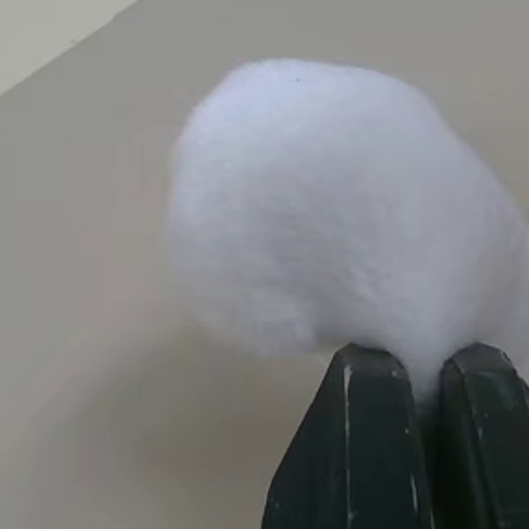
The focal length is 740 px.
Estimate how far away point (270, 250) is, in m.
0.092
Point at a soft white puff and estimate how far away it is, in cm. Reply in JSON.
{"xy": [335, 217], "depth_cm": 8.9}
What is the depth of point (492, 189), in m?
0.101
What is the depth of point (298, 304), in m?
0.093
